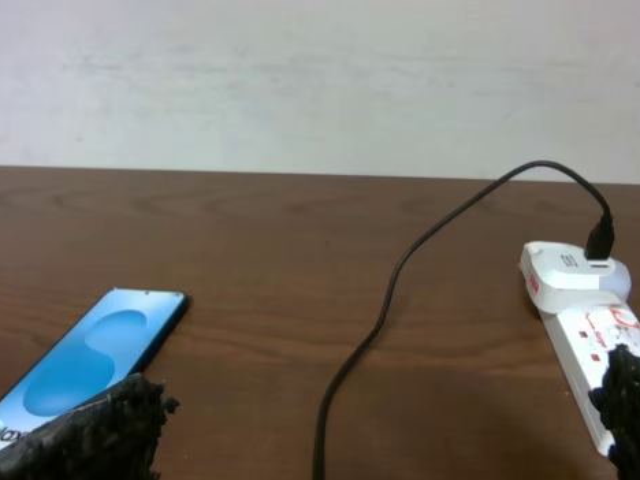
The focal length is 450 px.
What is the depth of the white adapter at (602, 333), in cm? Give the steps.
True span ~ 6.2 cm
Endpoints: (556, 353), (635, 319)
Apparent span = sqrt((635 - 556)**2 + (353 - 319)**2) = 86 px
Depth = focal length * true span / apparent span = 450 * 6.2 / 86 = 32.4 cm
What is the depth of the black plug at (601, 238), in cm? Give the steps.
True span ~ 3.4 cm
Endpoints: (595, 259), (609, 215)
Apparent span = sqrt((609 - 595)**2 + (259 - 215)**2) = 46 px
Depth = focal length * true span / apparent span = 450 * 3.4 / 46 = 33.3 cm
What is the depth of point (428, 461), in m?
0.26
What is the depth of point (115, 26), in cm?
53.8
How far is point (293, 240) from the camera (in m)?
0.47
